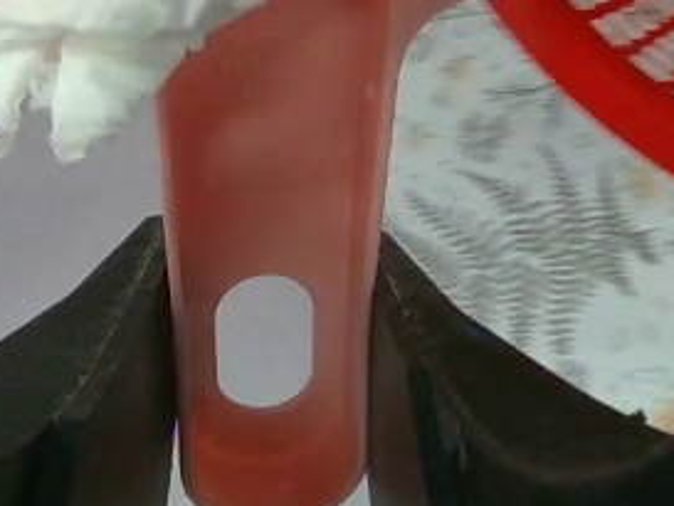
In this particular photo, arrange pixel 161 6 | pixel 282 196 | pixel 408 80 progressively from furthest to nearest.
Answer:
pixel 408 80
pixel 282 196
pixel 161 6

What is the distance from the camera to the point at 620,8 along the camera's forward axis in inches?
9.05

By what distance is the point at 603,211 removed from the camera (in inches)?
17.26

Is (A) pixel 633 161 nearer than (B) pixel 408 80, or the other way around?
(A) pixel 633 161

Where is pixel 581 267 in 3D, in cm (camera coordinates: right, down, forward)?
(11.1, 0.6, 45.2)

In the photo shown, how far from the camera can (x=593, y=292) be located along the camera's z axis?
0.45 meters

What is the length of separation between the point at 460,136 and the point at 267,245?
14.01 inches

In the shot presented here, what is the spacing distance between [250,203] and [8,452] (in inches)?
2.15

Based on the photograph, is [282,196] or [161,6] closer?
[161,6]

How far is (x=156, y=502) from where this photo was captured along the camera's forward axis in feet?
0.42

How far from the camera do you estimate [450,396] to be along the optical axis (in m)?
0.09

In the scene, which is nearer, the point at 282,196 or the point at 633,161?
the point at 282,196

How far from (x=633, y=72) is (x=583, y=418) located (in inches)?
5.56

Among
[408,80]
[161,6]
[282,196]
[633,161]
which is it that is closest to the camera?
[161,6]

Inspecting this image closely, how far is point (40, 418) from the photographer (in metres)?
0.08

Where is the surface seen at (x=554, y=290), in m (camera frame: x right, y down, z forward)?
(0.100, 0.016, 0.461)

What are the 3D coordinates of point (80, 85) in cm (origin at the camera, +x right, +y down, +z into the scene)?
(-2.1, -1.4, 7.9)

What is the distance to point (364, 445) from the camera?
0.14m

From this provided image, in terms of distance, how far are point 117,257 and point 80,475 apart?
0.05m

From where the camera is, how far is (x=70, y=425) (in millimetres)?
77

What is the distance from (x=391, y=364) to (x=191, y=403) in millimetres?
34

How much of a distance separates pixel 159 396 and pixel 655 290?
35.0 centimetres

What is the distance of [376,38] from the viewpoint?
0.328ft
